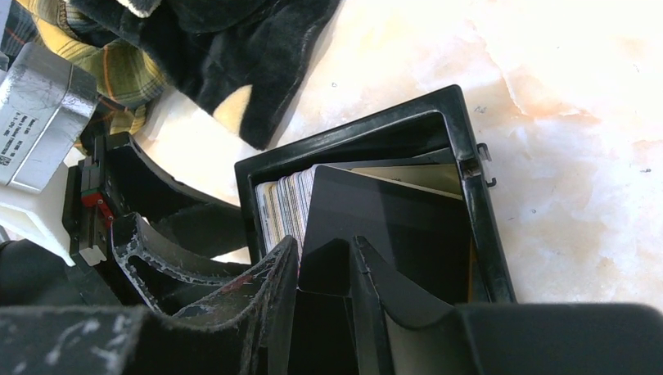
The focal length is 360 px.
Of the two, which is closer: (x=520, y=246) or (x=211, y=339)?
(x=211, y=339)

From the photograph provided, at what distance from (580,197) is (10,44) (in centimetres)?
43.6

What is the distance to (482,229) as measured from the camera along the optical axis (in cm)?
13.7

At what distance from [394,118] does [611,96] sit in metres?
0.124

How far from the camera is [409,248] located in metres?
0.146

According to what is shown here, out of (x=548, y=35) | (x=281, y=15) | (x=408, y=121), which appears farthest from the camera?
(x=281, y=15)

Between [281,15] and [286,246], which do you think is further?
[281,15]

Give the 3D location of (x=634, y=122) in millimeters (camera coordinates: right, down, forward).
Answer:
(155, -33, 178)

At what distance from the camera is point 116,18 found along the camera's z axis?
0.806 feet

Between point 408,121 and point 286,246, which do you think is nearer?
point 286,246

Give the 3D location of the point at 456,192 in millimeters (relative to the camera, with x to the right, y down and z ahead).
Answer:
(56, 2, 157)

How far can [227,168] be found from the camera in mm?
295

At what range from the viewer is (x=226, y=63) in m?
0.282

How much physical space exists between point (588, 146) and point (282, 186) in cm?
16.3

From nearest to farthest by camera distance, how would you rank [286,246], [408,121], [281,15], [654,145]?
[286,246] → [408,121] → [654,145] → [281,15]

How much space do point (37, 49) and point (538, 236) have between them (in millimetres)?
242

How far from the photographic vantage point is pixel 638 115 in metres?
0.178

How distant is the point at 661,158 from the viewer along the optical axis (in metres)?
0.173

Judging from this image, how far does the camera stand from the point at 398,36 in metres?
0.234

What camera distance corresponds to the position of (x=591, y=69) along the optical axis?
0.187m

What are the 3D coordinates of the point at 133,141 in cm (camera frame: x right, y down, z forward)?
(-11.1, -2.6, 19.9)

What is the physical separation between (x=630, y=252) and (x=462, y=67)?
0.441ft

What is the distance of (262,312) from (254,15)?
0.249 m
